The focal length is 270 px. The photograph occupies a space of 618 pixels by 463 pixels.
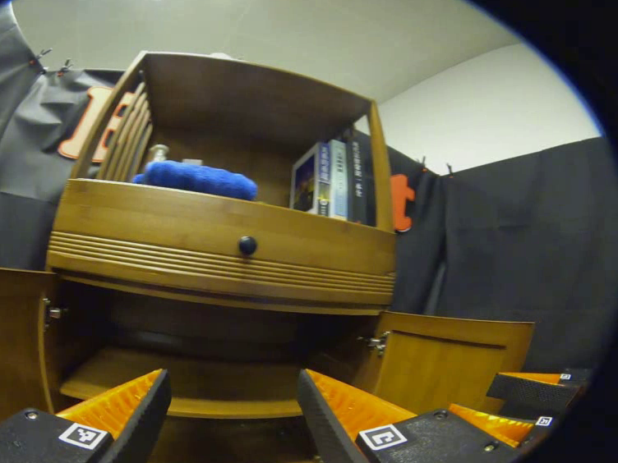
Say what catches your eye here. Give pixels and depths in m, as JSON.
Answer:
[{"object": "dark knob", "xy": [246, 245], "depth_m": 0.320}]

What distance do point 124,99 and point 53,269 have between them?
0.78m

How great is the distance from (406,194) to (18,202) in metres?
1.31

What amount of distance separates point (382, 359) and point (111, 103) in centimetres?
68.3

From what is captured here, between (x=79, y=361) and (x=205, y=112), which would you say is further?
(x=205, y=112)

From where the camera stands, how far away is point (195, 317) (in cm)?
59.8

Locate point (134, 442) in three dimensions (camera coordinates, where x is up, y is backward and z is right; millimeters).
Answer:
(-90, -50, -57)

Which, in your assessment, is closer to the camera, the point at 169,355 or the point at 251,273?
the point at 251,273

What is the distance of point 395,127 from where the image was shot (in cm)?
162.0

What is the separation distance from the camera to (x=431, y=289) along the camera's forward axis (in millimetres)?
973

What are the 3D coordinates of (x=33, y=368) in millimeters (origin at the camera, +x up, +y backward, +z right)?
(-191, -140, -323)

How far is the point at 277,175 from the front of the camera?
79.1 cm

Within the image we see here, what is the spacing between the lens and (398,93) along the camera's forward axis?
1.69 m

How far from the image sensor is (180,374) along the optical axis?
1.372 ft

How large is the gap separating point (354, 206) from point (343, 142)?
0.748 ft

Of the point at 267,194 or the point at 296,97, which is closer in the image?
the point at 296,97

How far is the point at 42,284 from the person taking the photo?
19.0 cm

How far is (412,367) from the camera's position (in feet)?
1.01
